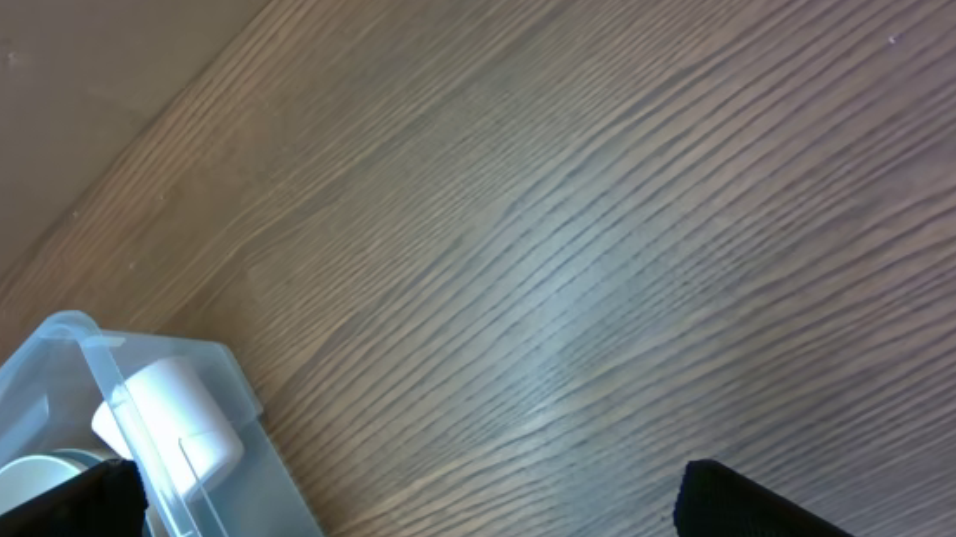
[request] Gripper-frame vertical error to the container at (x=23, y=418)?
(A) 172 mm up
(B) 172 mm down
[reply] (B) 172 mm down
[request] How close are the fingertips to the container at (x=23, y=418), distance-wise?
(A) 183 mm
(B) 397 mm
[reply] (B) 397 mm
